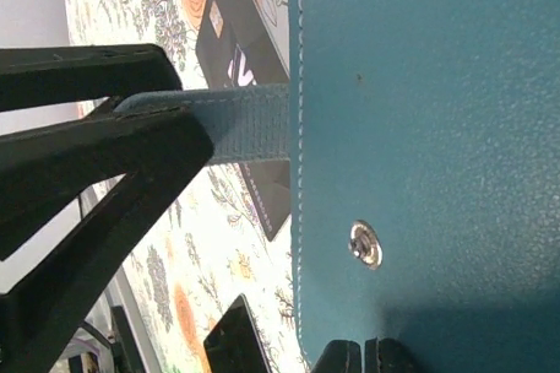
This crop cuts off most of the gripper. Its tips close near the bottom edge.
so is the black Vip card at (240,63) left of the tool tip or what Yes.
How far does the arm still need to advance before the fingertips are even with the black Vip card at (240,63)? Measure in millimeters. 97 mm.
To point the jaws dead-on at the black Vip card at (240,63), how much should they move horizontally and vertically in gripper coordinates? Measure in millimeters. Left by 43 mm; up by 32 mm.
